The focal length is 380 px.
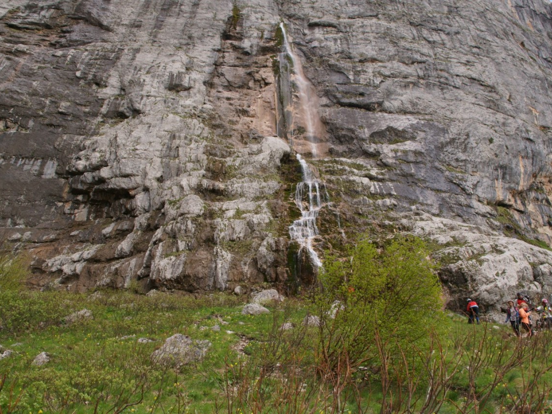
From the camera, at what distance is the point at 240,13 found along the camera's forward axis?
143ft

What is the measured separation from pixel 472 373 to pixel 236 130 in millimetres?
31047

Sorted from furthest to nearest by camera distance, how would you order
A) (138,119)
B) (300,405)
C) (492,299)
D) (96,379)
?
(138,119) → (492,299) → (96,379) → (300,405)

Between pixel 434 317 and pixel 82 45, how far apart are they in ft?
132

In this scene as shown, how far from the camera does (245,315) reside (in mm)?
15099

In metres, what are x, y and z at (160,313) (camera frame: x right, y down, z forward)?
(-4.46, 4.10, 14.63)

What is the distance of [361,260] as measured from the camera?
963 centimetres

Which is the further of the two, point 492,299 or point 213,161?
point 213,161

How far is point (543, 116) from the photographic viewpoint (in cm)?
3913

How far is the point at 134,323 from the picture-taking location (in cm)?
1296

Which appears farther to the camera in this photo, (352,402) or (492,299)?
(492,299)

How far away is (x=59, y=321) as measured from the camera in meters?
13.0

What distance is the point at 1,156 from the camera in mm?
28793

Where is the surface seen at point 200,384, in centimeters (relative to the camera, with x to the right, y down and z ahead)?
(-170, 401, 852)

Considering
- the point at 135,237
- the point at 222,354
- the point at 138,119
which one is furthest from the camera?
the point at 138,119

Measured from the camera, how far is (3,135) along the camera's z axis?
29.4 m

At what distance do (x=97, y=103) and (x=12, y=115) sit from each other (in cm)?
629

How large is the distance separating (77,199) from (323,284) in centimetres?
2552

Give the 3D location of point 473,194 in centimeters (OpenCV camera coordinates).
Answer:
(1636, -105, 3068)

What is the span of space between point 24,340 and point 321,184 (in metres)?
20.5

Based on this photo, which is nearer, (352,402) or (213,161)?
(352,402)

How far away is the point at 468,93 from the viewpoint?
38.1 meters

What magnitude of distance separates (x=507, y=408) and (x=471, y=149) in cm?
3029
